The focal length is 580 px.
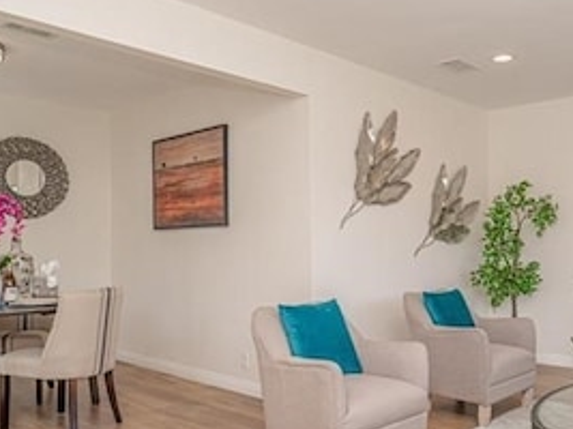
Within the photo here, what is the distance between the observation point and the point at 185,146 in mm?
5283

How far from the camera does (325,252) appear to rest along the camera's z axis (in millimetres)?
4193

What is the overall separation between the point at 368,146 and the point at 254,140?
0.88 metres

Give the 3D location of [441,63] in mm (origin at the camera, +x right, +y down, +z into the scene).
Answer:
(1199, -1149, 4362)

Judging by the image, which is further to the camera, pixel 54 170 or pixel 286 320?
pixel 54 170

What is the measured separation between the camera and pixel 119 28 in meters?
3.24

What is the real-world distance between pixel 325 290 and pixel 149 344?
2283 mm

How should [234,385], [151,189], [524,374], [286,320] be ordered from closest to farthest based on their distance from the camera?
[286,320], [524,374], [234,385], [151,189]

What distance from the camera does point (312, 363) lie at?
2735 mm

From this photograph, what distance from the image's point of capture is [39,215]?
5.95 meters

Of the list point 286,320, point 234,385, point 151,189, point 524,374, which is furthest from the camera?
point 151,189

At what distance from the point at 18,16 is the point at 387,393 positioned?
8.25 ft

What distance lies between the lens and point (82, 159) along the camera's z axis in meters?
6.28

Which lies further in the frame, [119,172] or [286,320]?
[119,172]

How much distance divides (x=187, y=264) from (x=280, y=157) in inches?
58.7

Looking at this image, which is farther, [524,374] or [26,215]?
[26,215]

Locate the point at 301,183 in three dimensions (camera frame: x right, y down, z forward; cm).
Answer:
(13, -22, 419)

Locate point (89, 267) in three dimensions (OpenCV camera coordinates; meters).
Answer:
(-1.94, 0.55, 6.23)

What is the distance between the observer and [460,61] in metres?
4.29

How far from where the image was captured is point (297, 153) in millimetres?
4233

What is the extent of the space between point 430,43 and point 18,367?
3381mm

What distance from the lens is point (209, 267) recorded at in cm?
502

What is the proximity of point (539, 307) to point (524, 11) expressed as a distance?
3.11 m
